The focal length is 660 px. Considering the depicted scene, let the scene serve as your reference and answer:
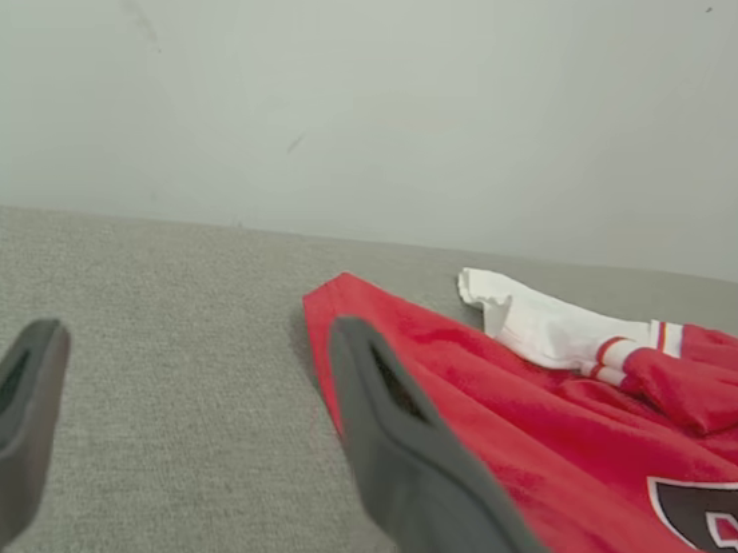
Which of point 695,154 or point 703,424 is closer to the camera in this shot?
point 703,424

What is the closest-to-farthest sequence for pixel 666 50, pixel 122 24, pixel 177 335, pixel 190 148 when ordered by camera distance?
pixel 177 335
pixel 122 24
pixel 190 148
pixel 666 50

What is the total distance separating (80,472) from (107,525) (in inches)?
0.84

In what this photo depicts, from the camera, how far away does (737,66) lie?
2.616 ft

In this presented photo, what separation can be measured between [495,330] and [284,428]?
148 mm

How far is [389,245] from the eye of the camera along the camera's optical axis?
462mm

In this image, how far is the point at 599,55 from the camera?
2.334 feet

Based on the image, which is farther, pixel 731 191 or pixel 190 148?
pixel 731 191

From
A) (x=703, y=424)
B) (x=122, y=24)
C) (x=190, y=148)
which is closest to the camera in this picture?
(x=703, y=424)

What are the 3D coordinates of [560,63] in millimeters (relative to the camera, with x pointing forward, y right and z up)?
(697, 177, 204)

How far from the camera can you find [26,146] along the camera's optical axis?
497mm

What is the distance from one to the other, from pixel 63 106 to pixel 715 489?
482 mm

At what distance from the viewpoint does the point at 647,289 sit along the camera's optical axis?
1.841 ft

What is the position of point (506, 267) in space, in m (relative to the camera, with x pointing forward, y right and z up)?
(0.501, 0.092, 0.006)

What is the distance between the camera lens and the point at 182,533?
187mm

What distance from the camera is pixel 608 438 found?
288 mm

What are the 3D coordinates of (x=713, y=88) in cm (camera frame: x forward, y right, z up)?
(80.1, 35.1, 19.8)

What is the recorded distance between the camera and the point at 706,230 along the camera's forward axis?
927mm

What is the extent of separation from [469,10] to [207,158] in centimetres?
26.4

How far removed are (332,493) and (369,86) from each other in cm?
46.1

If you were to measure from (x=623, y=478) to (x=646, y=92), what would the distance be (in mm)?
573

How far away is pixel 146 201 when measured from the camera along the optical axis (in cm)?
57.3
